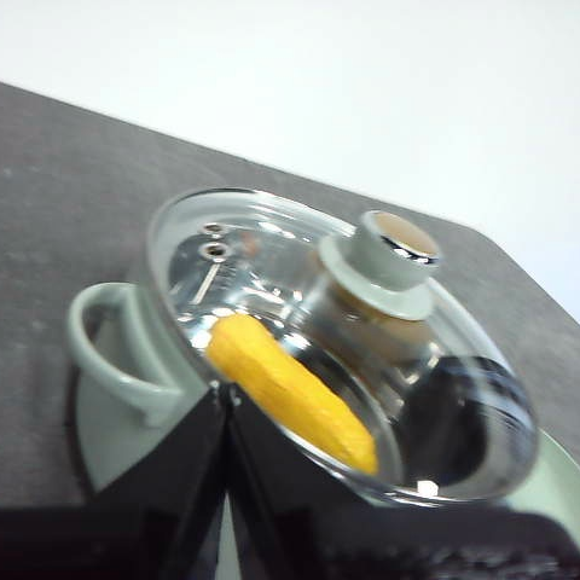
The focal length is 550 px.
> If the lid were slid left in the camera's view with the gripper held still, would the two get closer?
yes
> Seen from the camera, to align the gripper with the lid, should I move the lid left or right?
left
